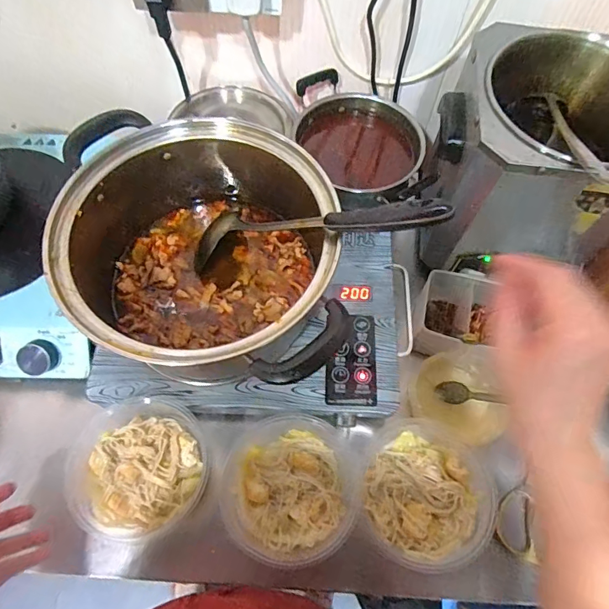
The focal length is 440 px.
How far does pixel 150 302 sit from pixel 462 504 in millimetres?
415

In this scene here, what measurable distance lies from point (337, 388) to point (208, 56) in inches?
20.02

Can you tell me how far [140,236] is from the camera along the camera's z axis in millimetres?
554

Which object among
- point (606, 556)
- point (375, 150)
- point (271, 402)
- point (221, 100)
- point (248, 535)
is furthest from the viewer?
point (375, 150)

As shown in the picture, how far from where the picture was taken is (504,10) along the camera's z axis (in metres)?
0.570

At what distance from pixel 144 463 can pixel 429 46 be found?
65.3cm

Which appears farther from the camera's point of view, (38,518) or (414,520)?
(38,518)

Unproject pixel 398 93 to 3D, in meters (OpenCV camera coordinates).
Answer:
(0.145, -0.327, 0.679)

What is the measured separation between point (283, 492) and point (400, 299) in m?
0.280

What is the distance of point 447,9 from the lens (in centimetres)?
57.1

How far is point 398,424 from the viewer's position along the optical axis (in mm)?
525

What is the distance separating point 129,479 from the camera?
480 mm

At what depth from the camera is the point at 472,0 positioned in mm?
563

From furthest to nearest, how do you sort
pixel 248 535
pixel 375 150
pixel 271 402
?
1. pixel 375 150
2. pixel 271 402
3. pixel 248 535

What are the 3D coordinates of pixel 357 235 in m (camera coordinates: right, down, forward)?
(0.073, -0.094, 0.597)

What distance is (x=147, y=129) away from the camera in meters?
0.487

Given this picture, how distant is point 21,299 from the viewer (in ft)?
1.796

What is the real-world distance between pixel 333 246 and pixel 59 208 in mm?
276

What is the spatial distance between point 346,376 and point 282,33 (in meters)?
0.469

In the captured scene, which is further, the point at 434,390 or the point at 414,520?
the point at 434,390

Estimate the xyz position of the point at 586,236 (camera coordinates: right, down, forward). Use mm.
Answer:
(368, -89, 572)

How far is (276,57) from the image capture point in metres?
0.632

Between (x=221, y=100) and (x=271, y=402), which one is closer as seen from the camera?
(x=271, y=402)
